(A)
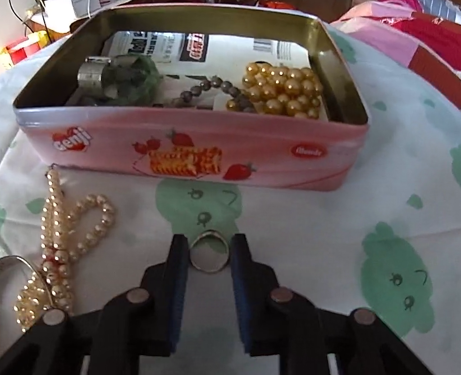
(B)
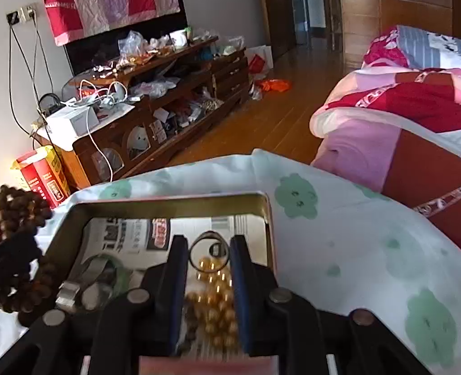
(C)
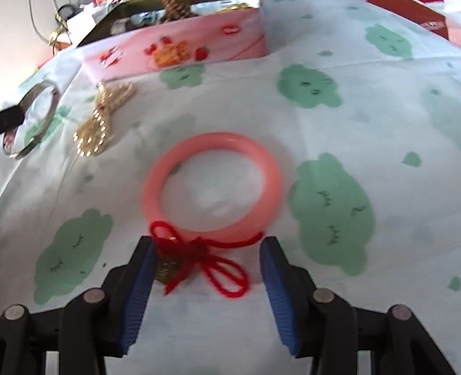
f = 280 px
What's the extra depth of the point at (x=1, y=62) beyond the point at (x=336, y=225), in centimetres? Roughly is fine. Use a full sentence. Measured from the camera, the point at (x=1, y=62) sits behind the point at (x=336, y=225) by 81 centimetres.
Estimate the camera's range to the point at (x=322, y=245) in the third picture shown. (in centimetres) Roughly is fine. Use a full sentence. The distance from the camera to the point at (x=322, y=245) in the third picture shown is 12 centimetres.
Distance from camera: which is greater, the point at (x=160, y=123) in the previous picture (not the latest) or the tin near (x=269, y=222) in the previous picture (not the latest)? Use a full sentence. From the camera's viewpoint, the farther of the point at (x=160, y=123) in the previous picture (not the latest) and the tin near (x=269, y=222) in the previous picture (not the latest) is the point at (x=160, y=123) in the previous picture (not the latest).
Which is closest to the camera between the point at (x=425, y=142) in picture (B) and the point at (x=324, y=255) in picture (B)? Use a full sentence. The point at (x=425, y=142) in picture (B) and the point at (x=324, y=255) in picture (B) differ in depth, and the closer of them is the point at (x=324, y=255) in picture (B).
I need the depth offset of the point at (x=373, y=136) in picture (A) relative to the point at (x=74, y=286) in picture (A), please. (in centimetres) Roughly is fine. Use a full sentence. The front-to-back separation from the point at (x=74, y=286) in picture (A) back to the point at (x=373, y=136) in picture (A) is 7 centimetres.
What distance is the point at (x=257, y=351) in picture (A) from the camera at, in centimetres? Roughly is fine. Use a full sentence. Judging by eye, the point at (x=257, y=351) in picture (A) is 7 centimetres from the camera.
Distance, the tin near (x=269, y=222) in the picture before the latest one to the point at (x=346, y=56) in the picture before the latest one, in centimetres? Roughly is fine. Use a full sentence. The distance of the tin near (x=269, y=222) in the picture before the latest one from the point at (x=346, y=56) in the picture before the latest one is about 296 centimetres.
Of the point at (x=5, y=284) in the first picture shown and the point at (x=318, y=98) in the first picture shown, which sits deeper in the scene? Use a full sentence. Of the point at (x=5, y=284) in the first picture shown and the point at (x=318, y=98) in the first picture shown, the one with the larger depth is the point at (x=318, y=98) in the first picture shown.
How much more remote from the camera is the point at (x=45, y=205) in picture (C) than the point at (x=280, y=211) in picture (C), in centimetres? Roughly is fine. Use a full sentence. The distance from the camera to the point at (x=45, y=205) in picture (C) minus the distance to the point at (x=280, y=211) in picture (C) comes out to 3 centimetres.
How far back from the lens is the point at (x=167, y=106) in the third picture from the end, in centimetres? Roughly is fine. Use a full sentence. The z-distance from the camera to the point at (x=167, y=106) in the third picture from the end is 18 centimetres.
